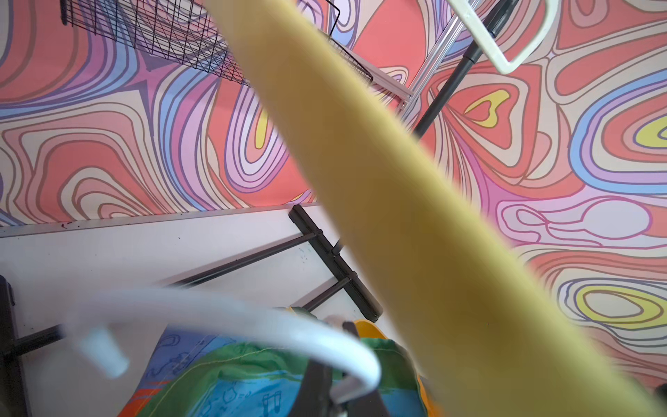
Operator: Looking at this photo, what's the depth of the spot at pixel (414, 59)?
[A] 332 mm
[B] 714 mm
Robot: B
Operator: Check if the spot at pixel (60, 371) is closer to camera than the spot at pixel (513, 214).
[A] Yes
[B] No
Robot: A
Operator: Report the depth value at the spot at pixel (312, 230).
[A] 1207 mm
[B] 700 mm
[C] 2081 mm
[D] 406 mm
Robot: B
